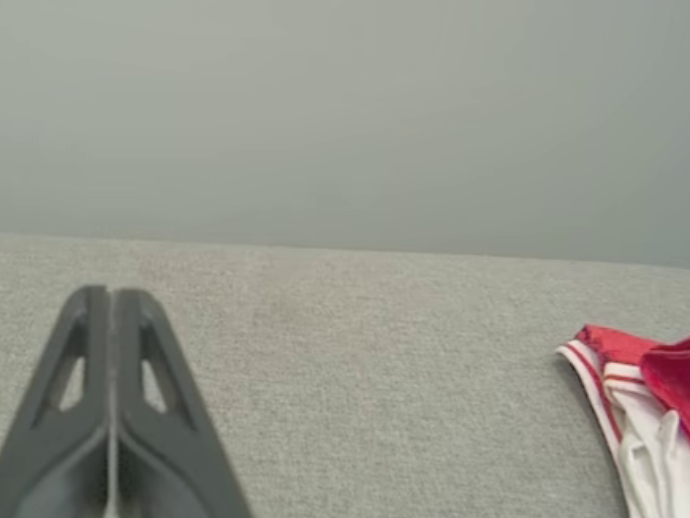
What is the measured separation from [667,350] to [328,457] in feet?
0.456

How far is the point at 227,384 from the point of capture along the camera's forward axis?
0.343 meters

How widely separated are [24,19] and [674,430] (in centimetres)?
52.7

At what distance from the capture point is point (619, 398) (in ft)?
1.165

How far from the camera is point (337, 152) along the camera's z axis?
691 millimetres

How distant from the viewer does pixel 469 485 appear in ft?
1.044

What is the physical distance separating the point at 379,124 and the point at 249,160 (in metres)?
0.109

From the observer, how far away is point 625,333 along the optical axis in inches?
15.99

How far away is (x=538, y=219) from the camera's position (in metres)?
0.743

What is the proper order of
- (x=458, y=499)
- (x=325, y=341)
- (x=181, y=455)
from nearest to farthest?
(x=181, y=455) < (x=458, y=499) < (x=325, y=341)

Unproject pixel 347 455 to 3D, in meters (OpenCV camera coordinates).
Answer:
(0.000, 0.076, 0.319)

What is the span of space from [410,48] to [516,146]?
12.4cm

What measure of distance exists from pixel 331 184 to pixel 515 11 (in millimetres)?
191

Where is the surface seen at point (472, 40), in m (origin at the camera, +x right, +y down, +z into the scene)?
(0.094, -0.170, 0.659)

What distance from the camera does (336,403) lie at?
345 mm

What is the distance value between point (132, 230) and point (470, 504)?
47.1cm

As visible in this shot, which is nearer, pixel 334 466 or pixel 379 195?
pixel 334 466

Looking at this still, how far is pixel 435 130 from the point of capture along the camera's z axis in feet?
2.270

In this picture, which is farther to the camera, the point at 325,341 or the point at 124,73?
the point at 124,73

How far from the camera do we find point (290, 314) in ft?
1.337

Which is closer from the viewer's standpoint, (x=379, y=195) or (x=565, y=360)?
(x=565, y=360)

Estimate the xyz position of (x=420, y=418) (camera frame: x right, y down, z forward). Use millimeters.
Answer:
(28, 66, 347)

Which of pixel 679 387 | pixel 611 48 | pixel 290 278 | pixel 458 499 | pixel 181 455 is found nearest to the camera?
pixel 181 455
